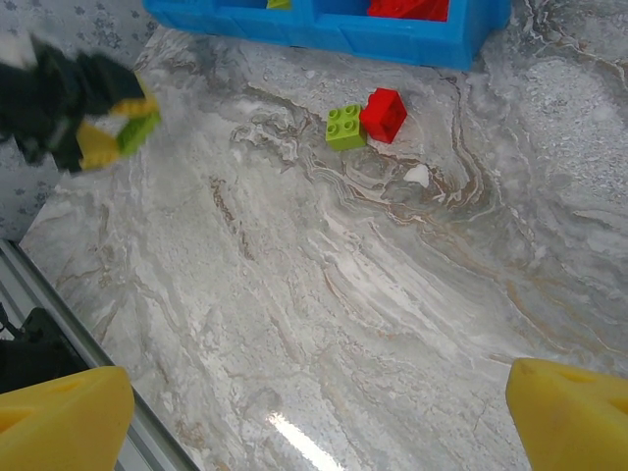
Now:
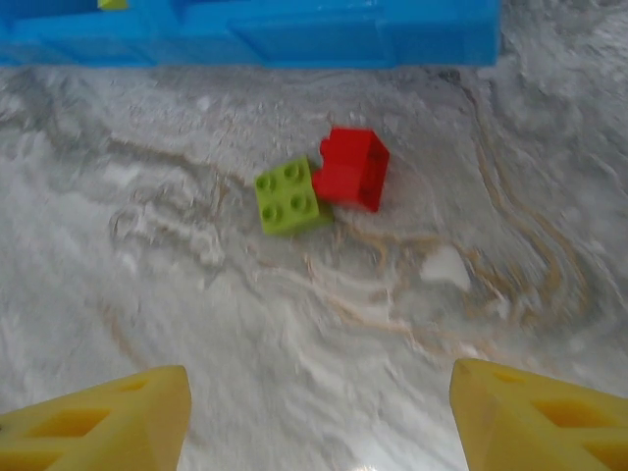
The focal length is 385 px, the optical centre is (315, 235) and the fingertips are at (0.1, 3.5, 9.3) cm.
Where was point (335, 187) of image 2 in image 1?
[369, 117]
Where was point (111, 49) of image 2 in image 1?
[269, 30]
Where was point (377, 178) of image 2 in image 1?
[395, 123]
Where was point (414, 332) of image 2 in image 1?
[391, 206]
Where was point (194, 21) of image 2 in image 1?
[323, 21]
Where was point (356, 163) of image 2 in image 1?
[384, 106]
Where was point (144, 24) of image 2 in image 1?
[295, 18]
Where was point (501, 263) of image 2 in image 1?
[448, 176]
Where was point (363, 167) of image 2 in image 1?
[387, 109]
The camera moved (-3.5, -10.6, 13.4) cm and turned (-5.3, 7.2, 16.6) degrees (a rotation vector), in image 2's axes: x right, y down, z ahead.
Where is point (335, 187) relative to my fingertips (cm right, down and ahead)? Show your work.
Match in image 1: (369, 117)
Lens distortion: small
With the camera's turn undone = (369, 117) rotated by (5.3, -7.2, -16.6) degrees = (280, 74)
Parallax in y = 74 - 187 = -113 px
Pixels from centre = 74 - 235 = -161 px
Depth = (focal length * move down - pixels from centre * move ahead) / parallax = (385 * (-10.6) - (-161) * 13.4) / (-113) = (-4081 - (-2157.4)) / (-113) = -1923.6 / (-113) = 17.0 cm
Right of the camera = (x - centre x) * depth / focal length = (335 - 315) * 17.0 / 385 = 0.9 cm
Down from the camera = (y - centre y) * depth / focal length = (187 - 235) * 17.0 / 385 = -2.1 cm
Offset = (right, down, depth) - fingertips = (0.9, -2.1, 17.0) - (0.1, 3.5, 9.3) = (0.8, -5.6, 7.7) cm
Between the fingers? no
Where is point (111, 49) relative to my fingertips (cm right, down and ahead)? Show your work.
Match in image 1: (269, 30)
Lens distortion: small
With the camera's turn undone = (269, 30) rotated by (5.3, -7.2, -16.6) degrees = (148, 6)
Parallax in y = 6 - 49 = -43 px
Pixels from centre = 6 - 235 = -229 px
Depth = (focal length * move down - pixels from centre * move ahead) / parallax = (385 * (-10.6) - (-229) * 13.4) / (-43) = (-4081 - (-3068.6)) / (-43) = -1012.4 / (-43) = 23.5 cm
Right of the camera ~ -12.6 cm
Down from the camera ~ -11.6 cm
Offset = (right, down, depth) - fingertips = (-12.6, -11.6, 23.5) - (0.1, 3.5, 9.3) = (-12.7, -15.1, 14.2) cm
Between the fingers? no
